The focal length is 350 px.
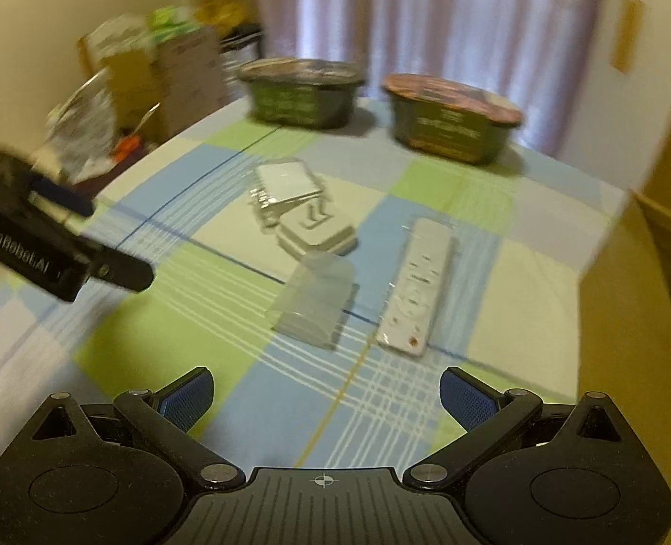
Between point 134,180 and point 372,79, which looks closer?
point 134,180

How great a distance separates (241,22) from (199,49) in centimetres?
36.5

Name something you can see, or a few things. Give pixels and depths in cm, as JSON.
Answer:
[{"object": "cloudy case", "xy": [312, 302], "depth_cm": 28.9}, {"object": "remote", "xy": [415, 283], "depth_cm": 30.4}]

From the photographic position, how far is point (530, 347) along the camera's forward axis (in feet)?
0.90

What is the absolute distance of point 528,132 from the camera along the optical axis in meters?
1.19

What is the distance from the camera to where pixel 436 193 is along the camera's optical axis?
1.372 ft

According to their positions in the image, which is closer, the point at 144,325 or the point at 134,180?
the point at 144,325

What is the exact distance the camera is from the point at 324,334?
0.28m

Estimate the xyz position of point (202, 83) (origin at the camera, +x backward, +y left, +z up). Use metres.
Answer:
(-1.082, 0.465, 0.679)

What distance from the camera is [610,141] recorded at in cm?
83.3

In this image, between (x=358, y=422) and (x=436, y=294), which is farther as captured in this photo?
(x=436, y=294)

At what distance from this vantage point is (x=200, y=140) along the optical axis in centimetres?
48.8

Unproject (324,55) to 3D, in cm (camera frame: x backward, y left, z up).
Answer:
(-128.5, 3.8, 89.7)

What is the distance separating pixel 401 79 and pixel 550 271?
33.5 cm

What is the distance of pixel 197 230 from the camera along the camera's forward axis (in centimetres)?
35.4

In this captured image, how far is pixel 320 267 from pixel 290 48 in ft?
4.63

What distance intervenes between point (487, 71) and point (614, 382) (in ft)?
4.31

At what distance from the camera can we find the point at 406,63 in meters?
1.21
